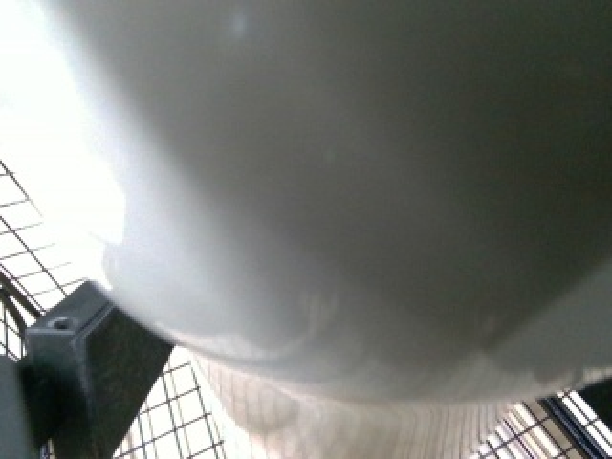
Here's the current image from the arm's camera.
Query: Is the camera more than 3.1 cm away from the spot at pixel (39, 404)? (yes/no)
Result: yes
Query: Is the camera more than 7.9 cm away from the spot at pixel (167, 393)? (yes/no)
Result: yes
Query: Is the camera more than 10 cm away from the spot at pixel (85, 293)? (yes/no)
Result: no
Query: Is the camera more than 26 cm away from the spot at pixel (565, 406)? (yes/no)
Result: no
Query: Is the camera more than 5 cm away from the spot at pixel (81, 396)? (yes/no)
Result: yes
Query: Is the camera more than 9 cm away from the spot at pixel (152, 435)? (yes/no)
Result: yes
